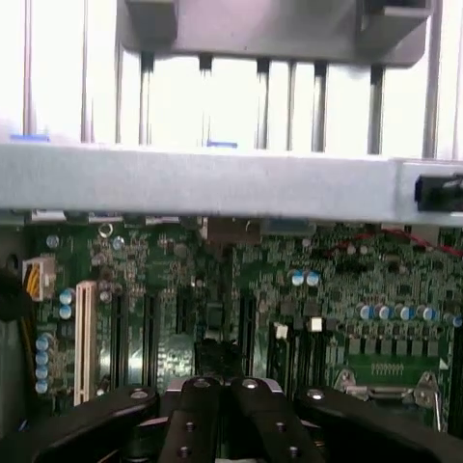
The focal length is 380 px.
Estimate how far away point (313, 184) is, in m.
0.09
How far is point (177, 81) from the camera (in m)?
0.26
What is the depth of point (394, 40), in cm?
24.2
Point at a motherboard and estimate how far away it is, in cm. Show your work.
Location: (350, 308)
Edges: (37, 309), (462, 330)
Size in pixels = sqrt((462 - 37)^2 + (330 - 309)^2) = 426 px
Physical size: about 27.7 cm
Distance from the camera = focal length * physical size / size in pixels = 380 * 27.7 / 426 = 24.7 cm
